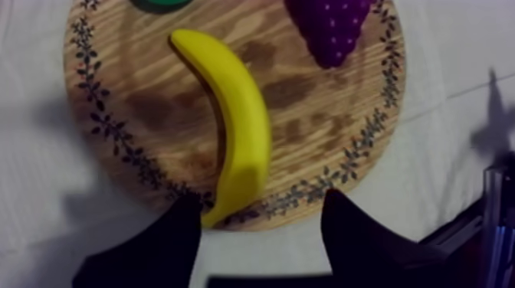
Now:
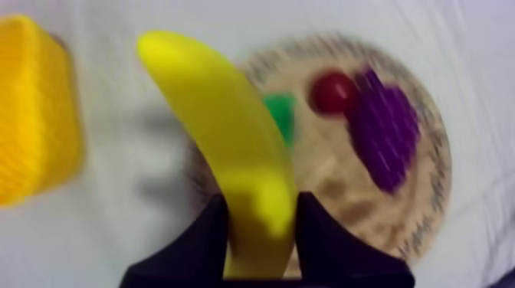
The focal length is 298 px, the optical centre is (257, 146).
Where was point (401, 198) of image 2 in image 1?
[347, 81]
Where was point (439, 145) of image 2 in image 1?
[390, 29]
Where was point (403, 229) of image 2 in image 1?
[349, 123]
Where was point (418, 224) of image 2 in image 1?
[368, 120]
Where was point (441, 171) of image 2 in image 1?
[396, 62]
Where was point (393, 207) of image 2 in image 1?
[336, 92]
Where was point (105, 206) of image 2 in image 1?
out of view
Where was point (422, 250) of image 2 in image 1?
[374, 155]
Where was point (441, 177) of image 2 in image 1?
[395, 67]
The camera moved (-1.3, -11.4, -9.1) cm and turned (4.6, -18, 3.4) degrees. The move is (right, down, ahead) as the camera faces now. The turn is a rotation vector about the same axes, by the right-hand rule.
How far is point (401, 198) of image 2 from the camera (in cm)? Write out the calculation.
Match in image 1: (347, 81)
Lens distortion: too large to triangulate
Estimated depth ≈ 33.0 cm
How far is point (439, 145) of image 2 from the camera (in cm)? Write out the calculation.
Match in image 1: (390, 29)
Lens distortion: too large to triangulate
Estimated depth ≈ 31.8 cm
